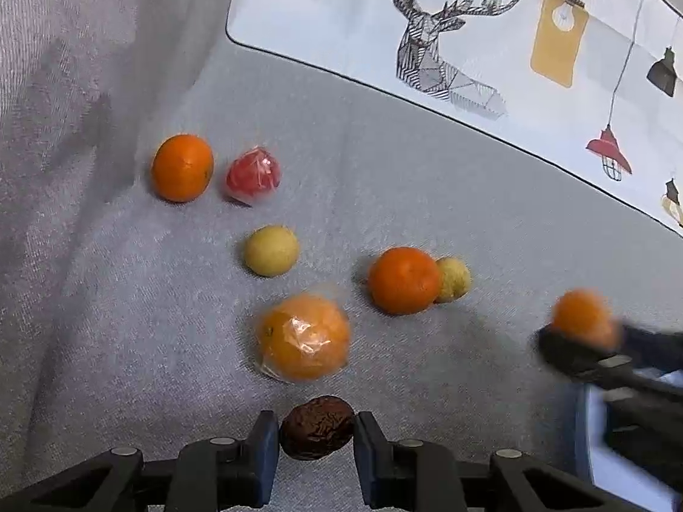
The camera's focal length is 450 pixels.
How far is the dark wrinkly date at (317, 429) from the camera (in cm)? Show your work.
Physical size ≈ 1.9 cm
Opposite edges: (305, 403), (329, 453)
Apparent size = sqrt((329 - 305)^2 + (453 - 403)^2) = 55 px
Distance from the camera = focal length * physical size / apparent size = 450 * 1.9 / 55 = 15.5 cm
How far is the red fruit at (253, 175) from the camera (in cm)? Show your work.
Physical size ≈ 3.2 cm
Opposite edges: (232, 197), (273, 157)
Apparent size = sqrt((273 - 232)^2 + (197 - 157)^2) = 57 px
Distance from the camera = focal length * physical size / apparent size = 450 * 3.2 / 57 = 25.3 cm
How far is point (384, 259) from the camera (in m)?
0.23
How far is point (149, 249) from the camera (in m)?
0.22
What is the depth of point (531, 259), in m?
0.31
